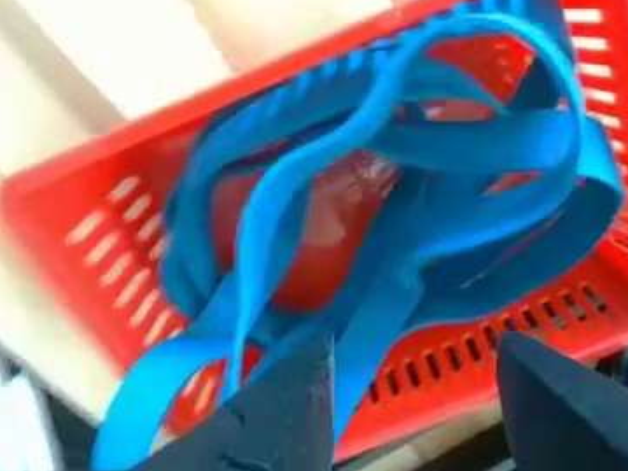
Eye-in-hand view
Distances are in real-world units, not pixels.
The point at 627,128 and the point at 516,62 sit about 4.7 cm from each other.
The vector from the point at 585,302 to the point at 460,468 has a length of 11.0 cm.
From where the picture was taken, the point at 627,128 is about 13.9 cm away.
Measured in 3D, the distance from the point at 252,282 to the point at 303,32 is 8.1 cm.
The estimated depth of the point at 462,372 from the camera is 17.2 cm.
In this image, the depth of the point at 516,62 is roughly 17.3 cm.
The point at 585,302 appears at a camera distance of 17.1 cm.
